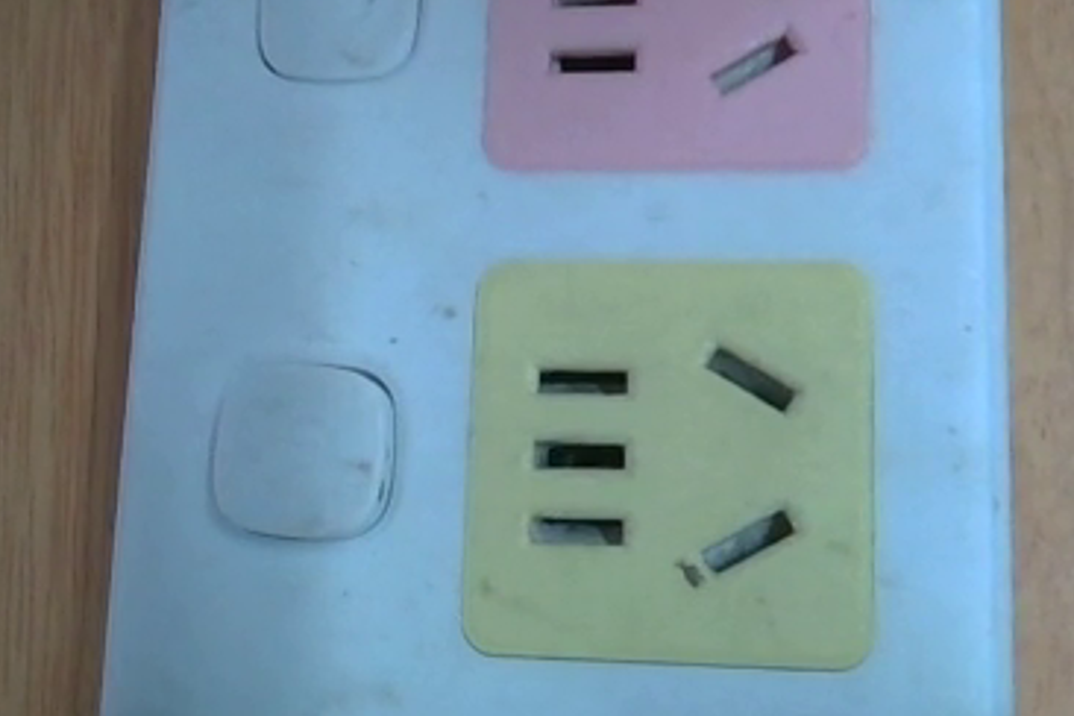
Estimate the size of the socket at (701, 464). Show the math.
Actual size ≈ 3.3 cm
Edge pixels: (472, 462), (871, 467)
Size in pixels = √((871 - 472)² + (467 - 462)²) = 399 px
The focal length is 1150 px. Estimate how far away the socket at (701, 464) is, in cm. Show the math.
Distance = focal length × actual size / size in pixels = 1150 × 3.3 / 399 = 9.5 cm
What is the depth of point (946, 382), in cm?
9.5
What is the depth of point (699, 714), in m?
0.09
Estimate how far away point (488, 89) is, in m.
0.10
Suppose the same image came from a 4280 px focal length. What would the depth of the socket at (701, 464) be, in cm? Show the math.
Distance = focal length × actual size / size in pixels = 4280 × 3.3 / 399 = 35.4 cm
